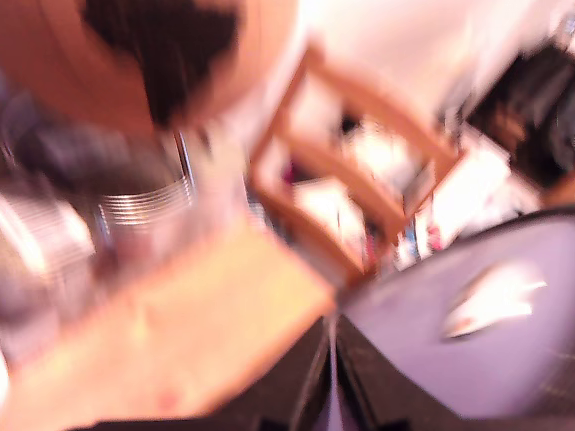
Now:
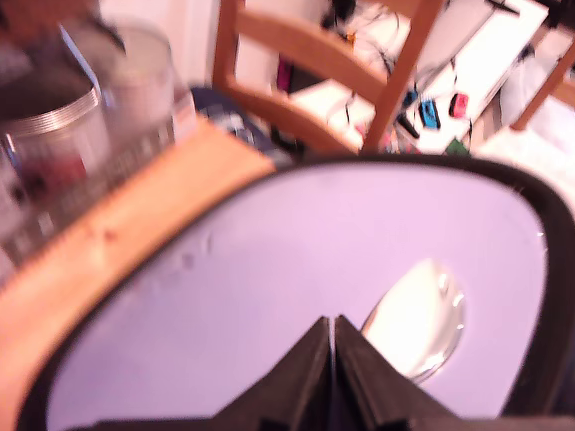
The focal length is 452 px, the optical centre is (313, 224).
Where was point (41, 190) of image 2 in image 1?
[111, 264]
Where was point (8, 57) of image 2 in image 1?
[104, 132]
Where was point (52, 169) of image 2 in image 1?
[127, 246]
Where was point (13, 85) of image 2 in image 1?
[108, 161]
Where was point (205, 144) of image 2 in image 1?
[245, 240]
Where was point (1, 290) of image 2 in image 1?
[38, 357]
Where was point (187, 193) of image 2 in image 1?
[226, 286]
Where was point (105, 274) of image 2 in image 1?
[143, 357]
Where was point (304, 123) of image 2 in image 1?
[315, 230]
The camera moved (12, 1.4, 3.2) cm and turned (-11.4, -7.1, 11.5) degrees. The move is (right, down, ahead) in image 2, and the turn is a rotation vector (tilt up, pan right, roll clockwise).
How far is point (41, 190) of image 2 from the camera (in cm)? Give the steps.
In image 1: (111, 264)
Lens distortion: small
Corrected for the turn = (111, 264) rotated by (11.4, 7.1, -11.5) degrees = (178, 207)
Parallax in x = 178 - 41 = 137 px
Pixels from centre = 178 - 313 = -135 px
Depth = (focal length · move right - pixels from centre · move ahead) / parallax = (452 · 12 - (-135) · 3.2) / 137 = (5424 - (-432)) / 137 = 5856 / 137 = 42.7 cm
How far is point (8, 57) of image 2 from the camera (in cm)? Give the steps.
In image 1: (104, 132)
Lens distortion: small
Corrected for the turn = (104, 132) rotated by (11.4, 7.1, -11.5) degrees = (137, 80)
Parallax in x = 137 - 8 = 129 px
Pixels from centre = 137 - 313 = -176 px
Depth = (focal length · move right - pixels from centre · move ahead) / parallax = (452 · 12 - (-176) · 3.2) / 129 = (5424 - (-563.2)) / 129 = 5987.2 / 129 = 46.4 cm
